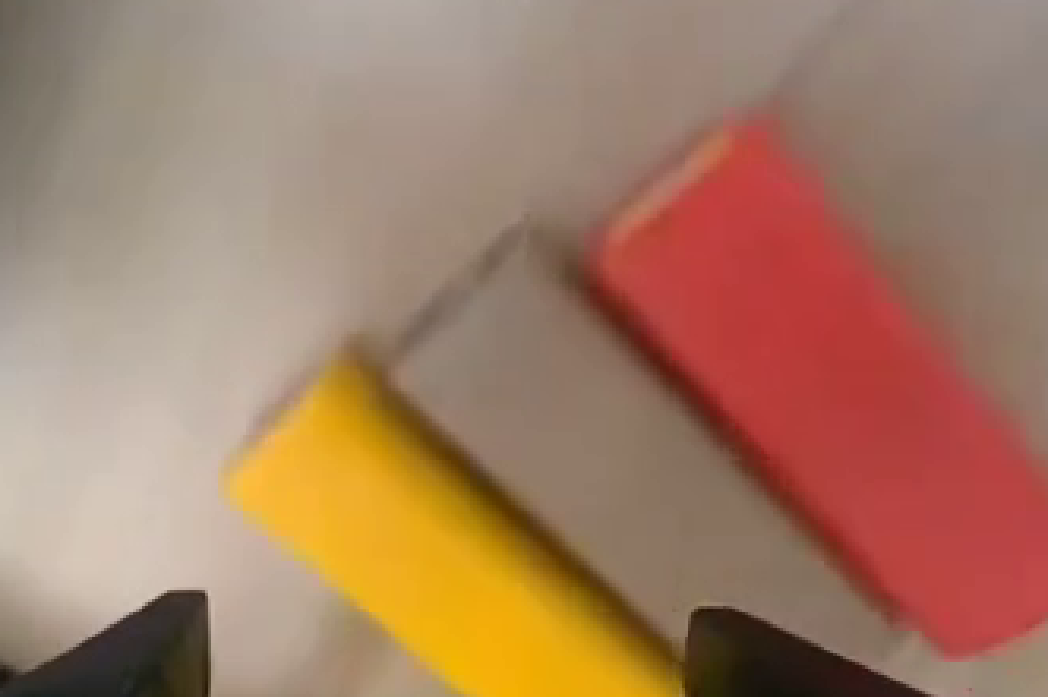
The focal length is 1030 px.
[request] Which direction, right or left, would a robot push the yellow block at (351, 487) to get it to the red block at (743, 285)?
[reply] Right
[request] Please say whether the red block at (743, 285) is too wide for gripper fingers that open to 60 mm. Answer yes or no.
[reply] No
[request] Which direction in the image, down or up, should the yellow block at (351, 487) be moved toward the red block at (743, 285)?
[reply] Up
